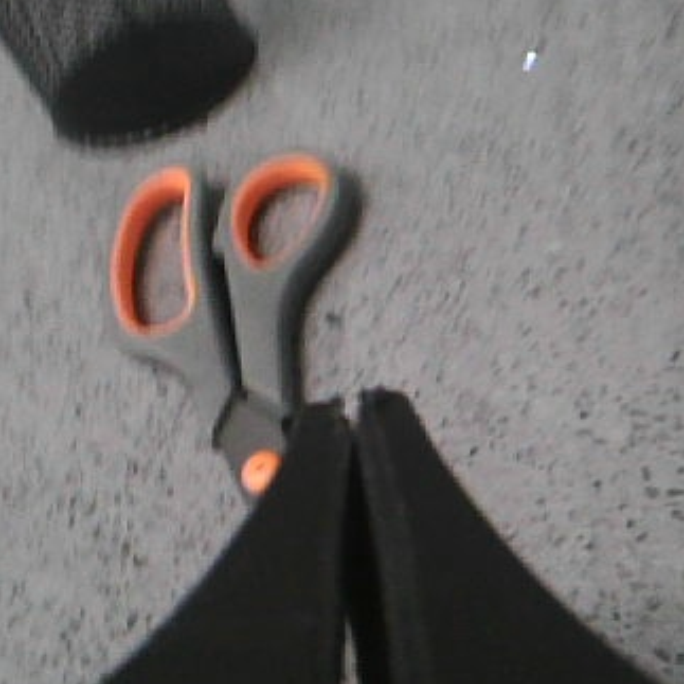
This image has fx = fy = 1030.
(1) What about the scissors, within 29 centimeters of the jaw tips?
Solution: yes
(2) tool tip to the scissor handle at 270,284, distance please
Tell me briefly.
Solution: Around 16.7 centimeters, I'd say.
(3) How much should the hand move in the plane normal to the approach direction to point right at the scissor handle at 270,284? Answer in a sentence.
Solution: You'd move 2.3 centimeters left and 5.1 centimeters down.
